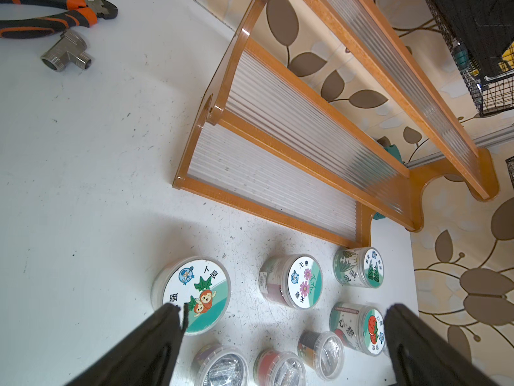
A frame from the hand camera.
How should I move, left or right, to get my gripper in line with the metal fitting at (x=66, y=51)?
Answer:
left
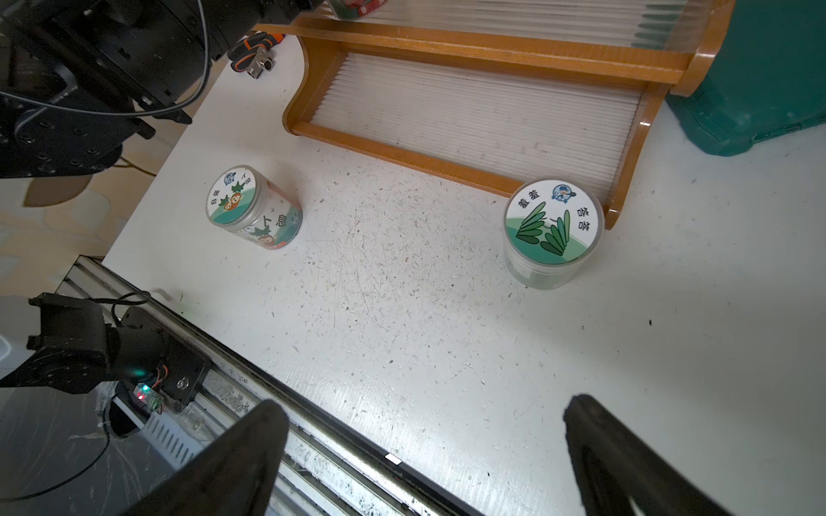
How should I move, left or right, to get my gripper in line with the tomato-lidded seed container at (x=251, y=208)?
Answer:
left
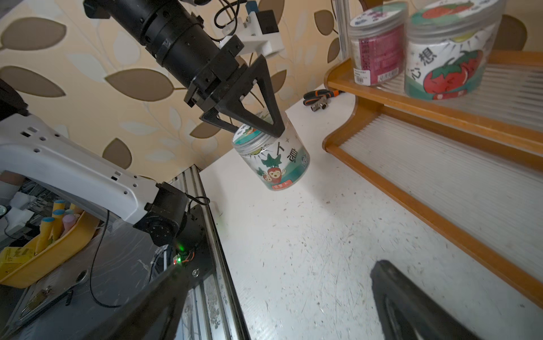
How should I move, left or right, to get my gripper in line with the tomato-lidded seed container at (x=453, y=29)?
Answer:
right
